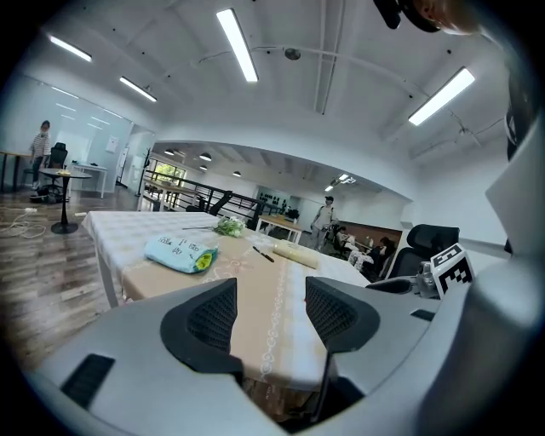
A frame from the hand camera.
How far does the point located at x=265, y=255 sit from the pouch located at x=182, y=253?
Approximately 33cm.
Need depth of the pouch located at x=182, y=253 from the camera.
Its depth is about 30cm.
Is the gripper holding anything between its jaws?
No, the jaws are empty.
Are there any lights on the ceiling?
Yes, several are lit.
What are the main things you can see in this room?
A cloth-covered table with a blue and white packet, a green packet, a dark pen-like item and a pale roll on it, plus office chairs, a small round table, ceiling lights and a few people.
